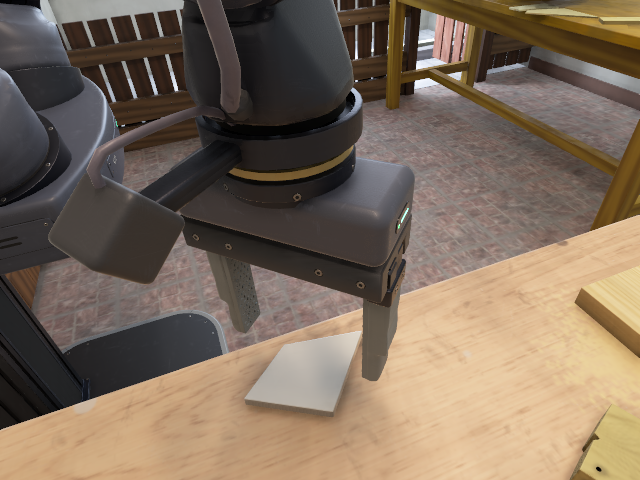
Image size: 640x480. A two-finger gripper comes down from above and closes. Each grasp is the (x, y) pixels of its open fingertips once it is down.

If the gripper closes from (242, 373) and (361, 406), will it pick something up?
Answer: Yes

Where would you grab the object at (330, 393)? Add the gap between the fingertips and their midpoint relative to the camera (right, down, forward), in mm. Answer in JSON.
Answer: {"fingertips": [[261, 355], [362, 384]], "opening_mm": 79, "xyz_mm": [-7, 94, 304]}

